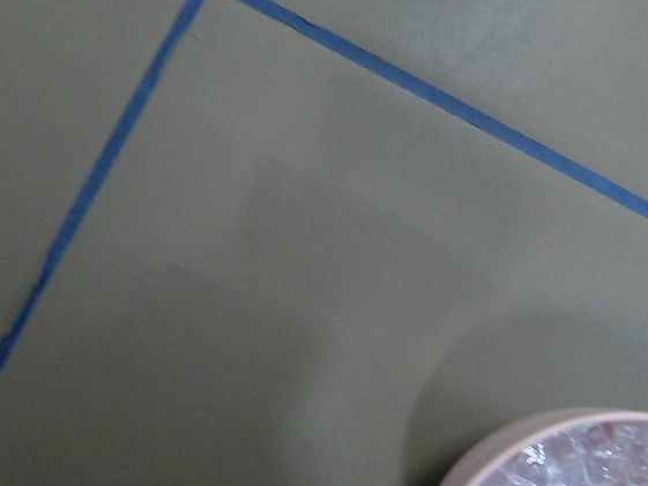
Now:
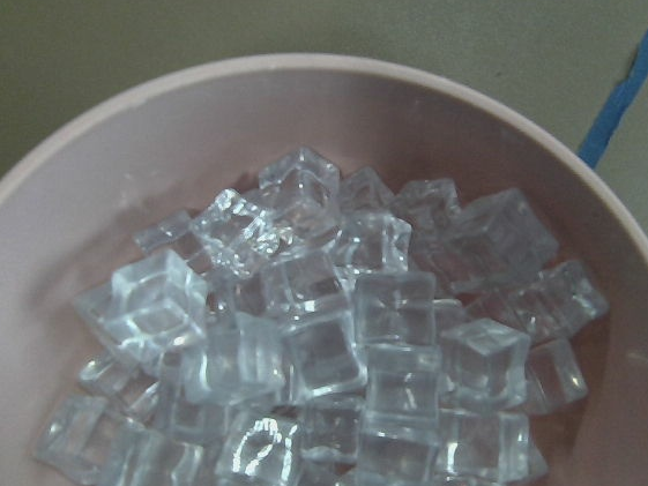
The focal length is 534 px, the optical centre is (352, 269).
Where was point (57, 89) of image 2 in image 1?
[372, 354]
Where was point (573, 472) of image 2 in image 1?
out of view
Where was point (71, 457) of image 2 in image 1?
out of view
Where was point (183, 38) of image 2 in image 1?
[450, 318]
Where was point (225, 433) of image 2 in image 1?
out of view
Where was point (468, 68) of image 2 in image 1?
[627, 327]
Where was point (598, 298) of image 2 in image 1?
out of view
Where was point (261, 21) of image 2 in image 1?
[498, 305]
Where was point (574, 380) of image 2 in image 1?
out of view
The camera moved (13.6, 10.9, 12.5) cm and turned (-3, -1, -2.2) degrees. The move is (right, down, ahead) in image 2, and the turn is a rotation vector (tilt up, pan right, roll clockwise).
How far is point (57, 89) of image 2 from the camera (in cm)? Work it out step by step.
Same point in image 1: (372, 354)
Lens distortion: small
Corrected for the turn = (372, 354) rotated by (3, 1, 2.2) degrees = (378, 326)
Disparity in x = 378 − 57 = 321 px
Pixels from centre = 378 − 352 = 26 px
Depth = (focal length × move right − pixels from centre × move ahead) ÷ disparity = (534 × 13.6 − 26 × 12.5) ÷ 321 = (7262.4 − 325) ÷ 321 = 6937.4 ÷ 321 = 21.6 cm
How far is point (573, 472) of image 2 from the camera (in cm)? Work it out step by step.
Same point in image 1: out of view, so can't triangulate
Depth ≈ 17.7 cm
